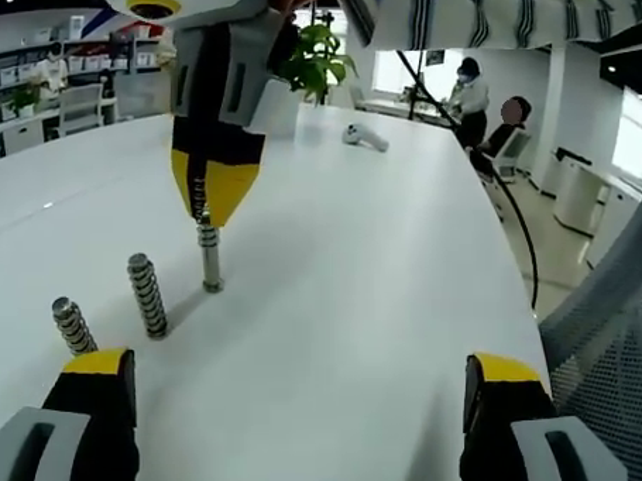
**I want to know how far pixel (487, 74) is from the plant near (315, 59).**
About 516.9 centimeters, straight-line.

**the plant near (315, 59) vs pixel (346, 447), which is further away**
That would be the plant near (315, 59).

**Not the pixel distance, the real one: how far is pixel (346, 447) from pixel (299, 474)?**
They're about 2.7 centimeters apart.

